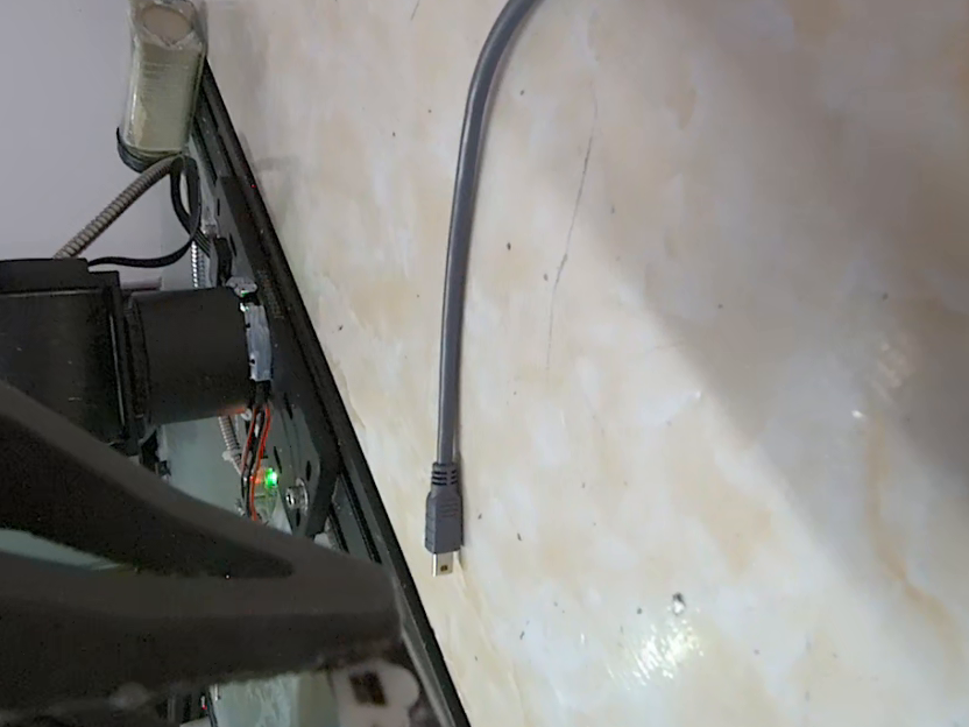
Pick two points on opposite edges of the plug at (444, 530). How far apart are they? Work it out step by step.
True size: about 3.6 cm
Opposite edges: (444, 461), (444, 573)
Size in the image = 573 - 461 = 112 px
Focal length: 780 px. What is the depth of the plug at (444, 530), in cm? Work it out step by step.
Distance from the camera = focal length * true size / size in the image = 780 * 3.6 / 112 = 25.1 cm
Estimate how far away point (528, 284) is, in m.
0.20
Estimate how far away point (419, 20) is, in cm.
23.4
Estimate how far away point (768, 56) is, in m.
0.13
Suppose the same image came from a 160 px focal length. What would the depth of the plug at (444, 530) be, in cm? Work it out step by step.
Distance from the camera = focal length * true size / size in the image = 160 * 3.6 / 112 = 5.1 cm
